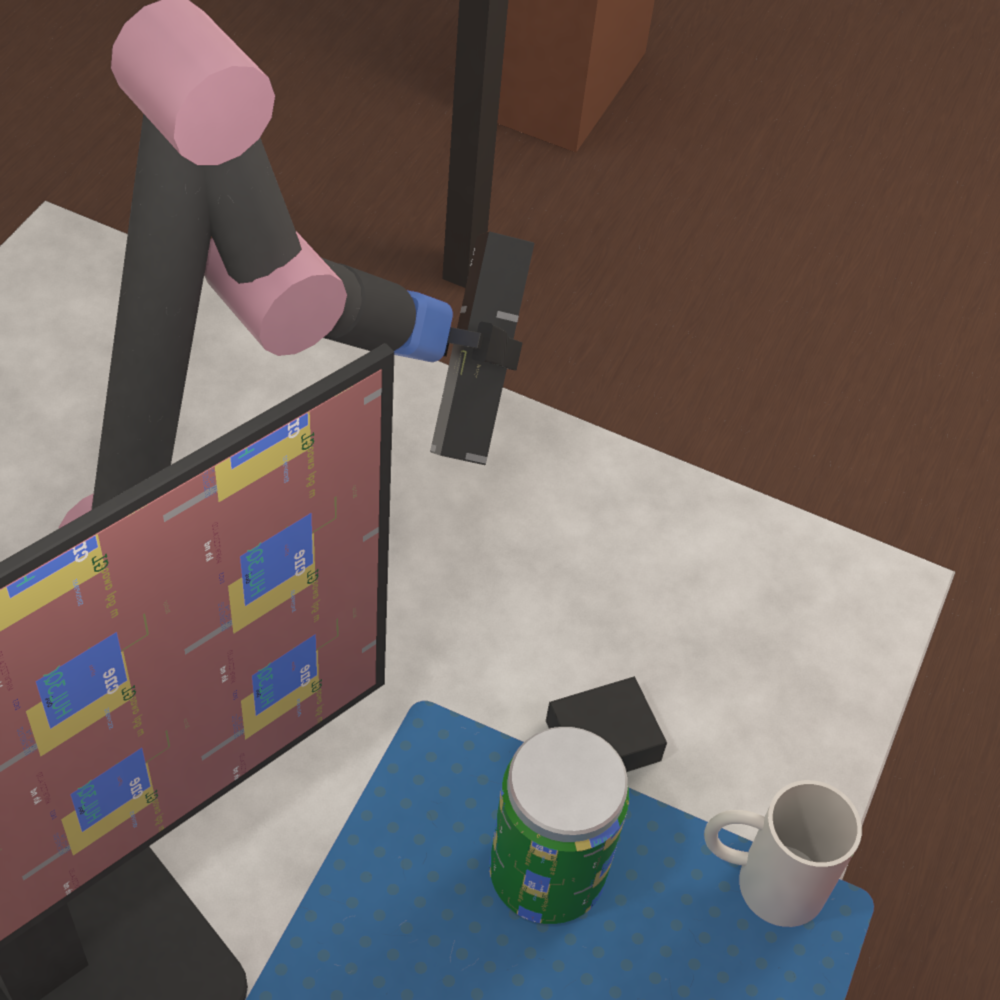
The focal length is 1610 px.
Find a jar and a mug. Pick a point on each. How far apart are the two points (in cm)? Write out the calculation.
Jar: at (558, 824), depth: about 106.2 cm
Mug: at (807, 834), depth: about 120.0 cm
Offset in the image plane: about 19.4 cm
Depth offset = 120.0 - 106.2 = 13.8 cm
Distance = sqrt(offset in the image plane^2 + depth offset^2) = sqrt(19.4^2 + 13.8^2) = 23.8 cm
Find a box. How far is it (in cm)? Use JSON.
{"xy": [471, 377], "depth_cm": 131.0}
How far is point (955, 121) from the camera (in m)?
3.111
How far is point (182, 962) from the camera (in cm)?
113.1
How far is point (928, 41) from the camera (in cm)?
325.8
